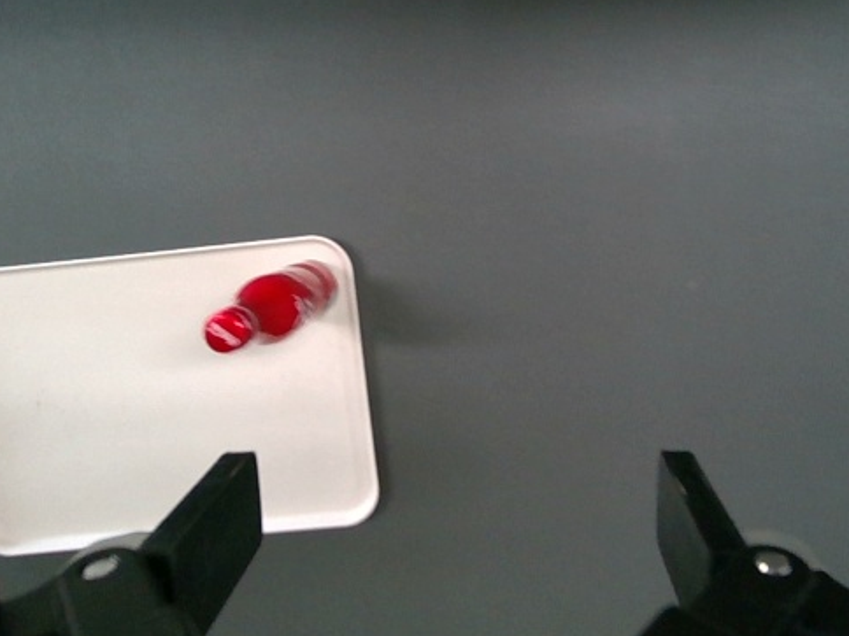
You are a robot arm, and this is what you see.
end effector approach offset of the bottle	32.4 cm
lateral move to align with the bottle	left by 14.6 cm
